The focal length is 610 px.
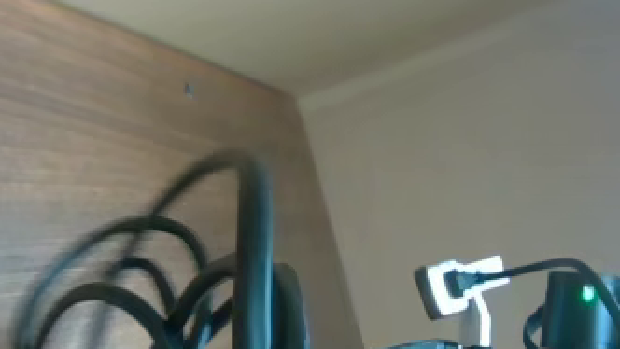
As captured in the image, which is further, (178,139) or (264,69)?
(264,69)

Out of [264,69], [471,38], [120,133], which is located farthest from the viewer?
[471,38]

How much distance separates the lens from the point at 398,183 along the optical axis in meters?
0.974

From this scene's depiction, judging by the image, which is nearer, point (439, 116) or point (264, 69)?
point (264, 69)

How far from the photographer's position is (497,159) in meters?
0.925

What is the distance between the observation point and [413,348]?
0.405 m

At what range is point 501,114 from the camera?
3.042 ft

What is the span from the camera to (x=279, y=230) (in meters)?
0.808

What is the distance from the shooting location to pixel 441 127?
0.957m

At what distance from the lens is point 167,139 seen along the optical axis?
2.044 feet

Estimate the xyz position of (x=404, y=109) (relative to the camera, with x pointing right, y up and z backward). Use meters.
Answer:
(0.147, 0.101, -0.978)

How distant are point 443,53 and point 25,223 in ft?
2.333

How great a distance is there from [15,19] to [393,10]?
464mm

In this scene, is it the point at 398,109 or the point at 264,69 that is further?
the point at 398,109

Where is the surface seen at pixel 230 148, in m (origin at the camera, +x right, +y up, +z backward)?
(-0.099, 0.032, -0.753)

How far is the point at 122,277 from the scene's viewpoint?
49.3 cm

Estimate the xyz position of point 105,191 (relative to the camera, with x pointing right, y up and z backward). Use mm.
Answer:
(-175, -14, -510)

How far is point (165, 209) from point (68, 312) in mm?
171

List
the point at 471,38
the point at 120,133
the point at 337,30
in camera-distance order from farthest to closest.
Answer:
1. the point at 471,38
2. the point at 337,30
3. the point at 120,133

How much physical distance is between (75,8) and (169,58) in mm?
142

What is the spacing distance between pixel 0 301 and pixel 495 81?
765 millimetres

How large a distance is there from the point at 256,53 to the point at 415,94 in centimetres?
29.7

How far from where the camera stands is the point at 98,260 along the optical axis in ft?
1.555
